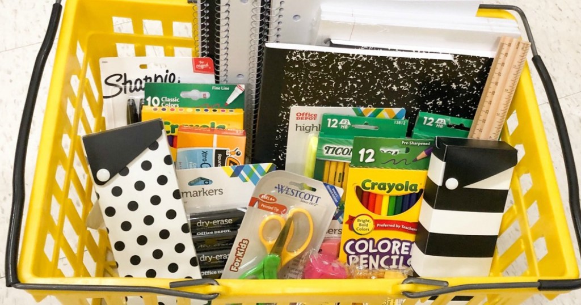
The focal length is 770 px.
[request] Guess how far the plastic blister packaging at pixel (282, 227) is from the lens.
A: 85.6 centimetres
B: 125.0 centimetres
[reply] A: 85.6 centimetres
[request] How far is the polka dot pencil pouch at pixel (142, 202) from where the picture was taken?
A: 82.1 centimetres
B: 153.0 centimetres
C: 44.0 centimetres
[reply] A: 82.1 centimetres
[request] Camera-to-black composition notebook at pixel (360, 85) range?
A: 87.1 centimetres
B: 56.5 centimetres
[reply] A: 87.1 centimetres
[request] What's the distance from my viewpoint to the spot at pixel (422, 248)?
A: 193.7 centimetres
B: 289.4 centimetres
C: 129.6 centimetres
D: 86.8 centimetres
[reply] D: 86.8 centimetres
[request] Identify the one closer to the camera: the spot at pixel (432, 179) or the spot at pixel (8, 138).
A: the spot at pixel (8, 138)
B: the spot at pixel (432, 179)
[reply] B: the spot at pixel (432, 179)
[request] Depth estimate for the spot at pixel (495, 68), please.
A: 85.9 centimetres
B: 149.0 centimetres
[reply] A: 85.9 centimetres
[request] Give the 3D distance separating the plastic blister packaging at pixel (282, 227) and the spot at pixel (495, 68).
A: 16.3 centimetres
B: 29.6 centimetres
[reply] B: 29.6 centimetres
